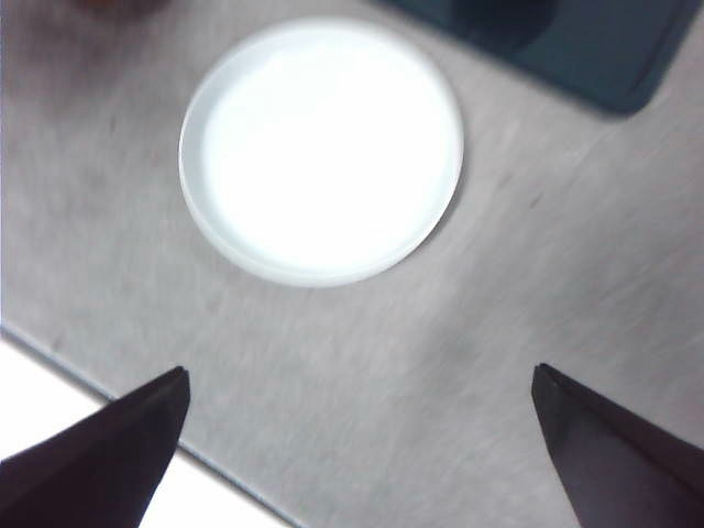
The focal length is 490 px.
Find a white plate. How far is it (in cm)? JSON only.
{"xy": [321, 147], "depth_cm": 34.3}
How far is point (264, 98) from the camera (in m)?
0.351
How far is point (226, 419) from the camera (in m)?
0.310
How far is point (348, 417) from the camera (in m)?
0.308
